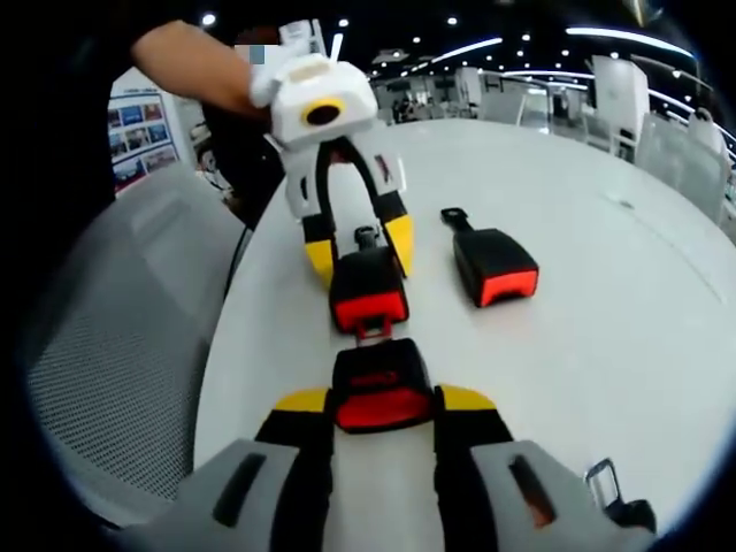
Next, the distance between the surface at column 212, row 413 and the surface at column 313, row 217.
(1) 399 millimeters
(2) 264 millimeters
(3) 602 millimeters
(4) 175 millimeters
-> 4
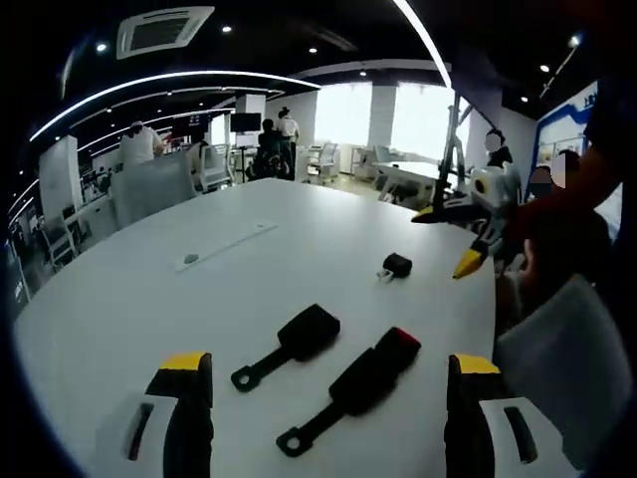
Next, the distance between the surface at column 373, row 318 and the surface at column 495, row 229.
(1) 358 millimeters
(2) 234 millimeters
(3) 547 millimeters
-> 2
